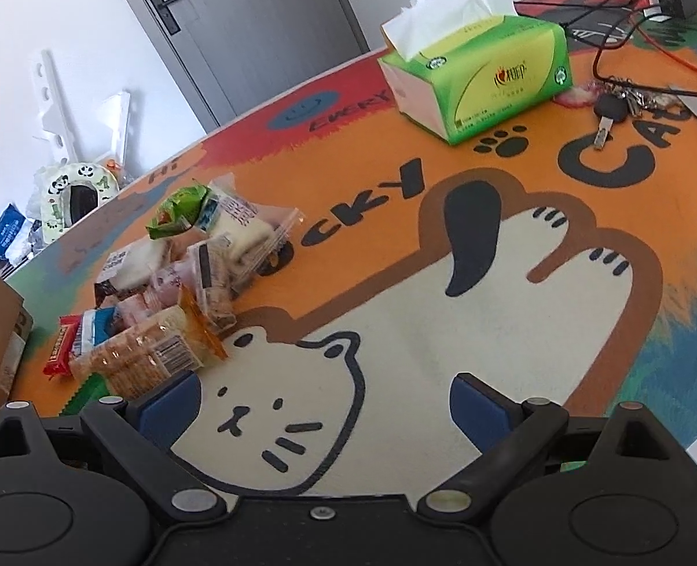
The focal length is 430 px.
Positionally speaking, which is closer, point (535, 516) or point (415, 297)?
point (535, 516)

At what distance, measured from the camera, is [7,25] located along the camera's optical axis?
1.196 m

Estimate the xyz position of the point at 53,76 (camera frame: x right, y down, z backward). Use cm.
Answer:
(-129.5, -91.5, -142.2)

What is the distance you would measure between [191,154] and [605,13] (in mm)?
600

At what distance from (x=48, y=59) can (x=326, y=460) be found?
206.8 centimetres

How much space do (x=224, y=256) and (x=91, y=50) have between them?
6.107ft

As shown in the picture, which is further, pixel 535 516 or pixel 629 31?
pixel 629 31

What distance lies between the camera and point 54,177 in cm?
139.6

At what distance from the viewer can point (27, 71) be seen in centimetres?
136.1

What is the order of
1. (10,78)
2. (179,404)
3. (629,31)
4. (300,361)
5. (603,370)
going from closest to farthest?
1. (179,404)
2. (603,370)
3. (300,361)
4. (629,31)
5. (10,78)

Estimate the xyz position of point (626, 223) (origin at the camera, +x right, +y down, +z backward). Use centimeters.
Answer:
(14.5, -3.0, -19.0)

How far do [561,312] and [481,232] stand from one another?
71 millimetres

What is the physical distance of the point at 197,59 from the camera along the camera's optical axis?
1645 mm

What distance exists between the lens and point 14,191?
1.632 meters

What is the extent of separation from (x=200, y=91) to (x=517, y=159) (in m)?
1.838

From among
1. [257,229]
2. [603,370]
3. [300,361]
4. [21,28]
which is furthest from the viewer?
[21,28]

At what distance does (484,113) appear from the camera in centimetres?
28.6

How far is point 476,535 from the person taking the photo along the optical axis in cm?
5.1

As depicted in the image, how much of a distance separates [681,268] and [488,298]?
10.0 cm

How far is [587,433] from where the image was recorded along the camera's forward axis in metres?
0.079

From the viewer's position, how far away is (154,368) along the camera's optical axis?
0.720 feet

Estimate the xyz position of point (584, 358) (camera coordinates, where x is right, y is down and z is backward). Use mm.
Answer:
(96, 31, -155)

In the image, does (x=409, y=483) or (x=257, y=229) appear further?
(x=257, y=229)
